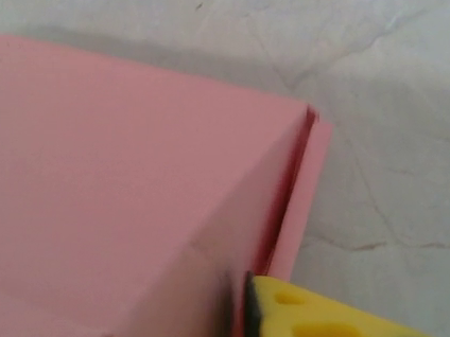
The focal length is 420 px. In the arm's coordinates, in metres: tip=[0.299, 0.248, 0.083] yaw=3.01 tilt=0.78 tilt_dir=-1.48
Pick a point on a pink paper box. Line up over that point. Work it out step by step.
Pink paper box: at (75, 199)
Going straight down, the gripper lands at: (253, 286)
Offset right in the image: about -0.030 m
Offset up in the image: about 0.022 m
Image right, in the arm's axes = (cos(yaw), sin(yaw)) = (cos(3.01), sin(3.01)) = (-0.991, 0.131)
Image up, in the arm's axes = (-sin(yaw), cos(yaw)) = (-0.131, -0.991)
Move = offset right * image right + offset up * image up = -0.030 * (-0.991, 0.131) + 0.022 * (-0.131, -0.991) = (0.027, -0.026) m
New position = tip + move = (0.299, 0.248) + (0.027, -0.026) = (0.326, 0.222) m
Distance to move = sqrt(0.027^2 + (-0.026)^2) = 0.037 m
Already lined up (within 0.02 m)? 0.037 >= 0.02, so no
